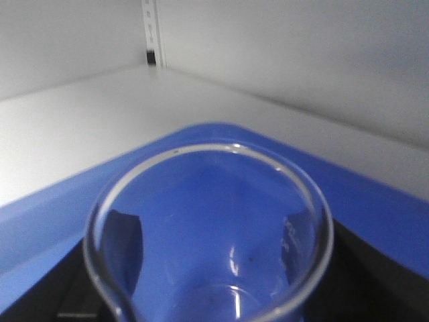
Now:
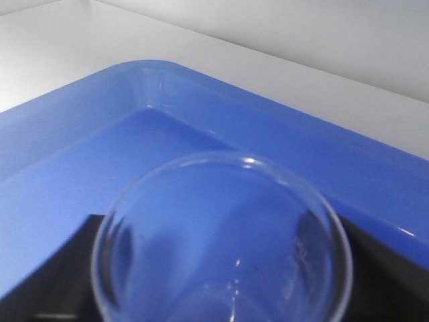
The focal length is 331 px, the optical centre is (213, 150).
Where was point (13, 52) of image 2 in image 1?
[93, 114]
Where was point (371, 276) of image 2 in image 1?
on the gripper
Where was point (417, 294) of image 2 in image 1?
on the gripper
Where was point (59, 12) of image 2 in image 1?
[132, 79]
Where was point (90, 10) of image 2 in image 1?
[157, 77]
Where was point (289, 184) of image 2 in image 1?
hidden
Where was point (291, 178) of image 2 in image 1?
hidden
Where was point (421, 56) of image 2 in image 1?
out of view
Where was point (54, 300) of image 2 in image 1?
on the gripper
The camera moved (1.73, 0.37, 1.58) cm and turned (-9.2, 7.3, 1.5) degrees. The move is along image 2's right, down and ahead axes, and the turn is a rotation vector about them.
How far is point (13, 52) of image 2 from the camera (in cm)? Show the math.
Match in image 1: (93, 114)
Lens distortion: small
Without the rotation = (93, 114) rotated by (9.2, -7.3, -1.5) degrees = (36, 59)
Disparity in x = 36 - 13 = 23 px
Pixels from centre = 36 - 213 = -177 px
Depth = (focal length * move right - pixels from centre * move ahead) / disparity = (331 * 1.73 - (-177) * 1.58) / 23 = (572.63 - (-279.66)) / 23 = 852.29 / 23 = 37.1 cm
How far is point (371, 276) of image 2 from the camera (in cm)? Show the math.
Match in image 1: it moves with the camera, so can't triangulate
Estimated depth ≈ 7.8 cm
